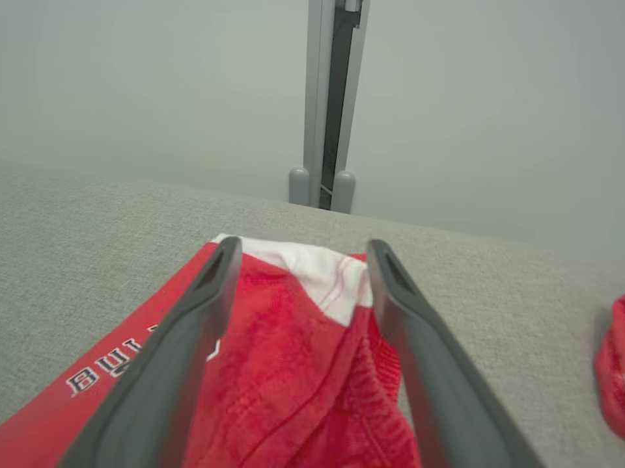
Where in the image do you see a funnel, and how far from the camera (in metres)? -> I don't see a funnel.
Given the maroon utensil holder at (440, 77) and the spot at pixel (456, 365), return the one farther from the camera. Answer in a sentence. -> I can't see the maroon utensil holder here.
